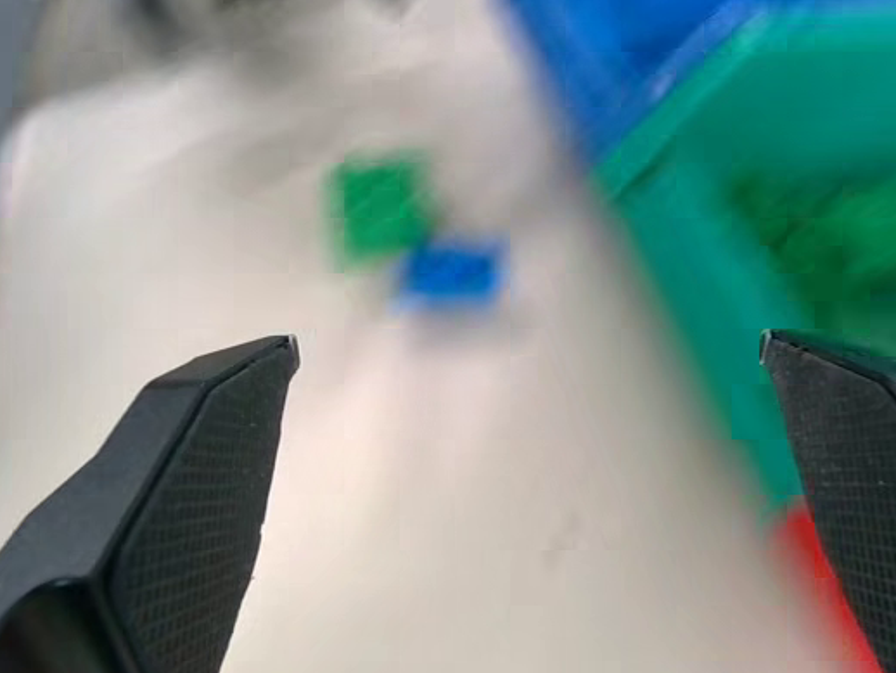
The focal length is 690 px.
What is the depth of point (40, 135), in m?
0.265
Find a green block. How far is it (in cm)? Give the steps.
Location: (377, 196)
Opposite edges: (330, 212), (428, 198)
Size in the image = √((428 − 330)² + (212 − 198)²) = 99 px
Actual size ≈ 3.2 cm
Depth = focal length × actual size / size in the image = 690 × 3.2 / 99 = 22.3 cm
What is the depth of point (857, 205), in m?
0.235
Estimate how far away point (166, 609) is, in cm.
6.2
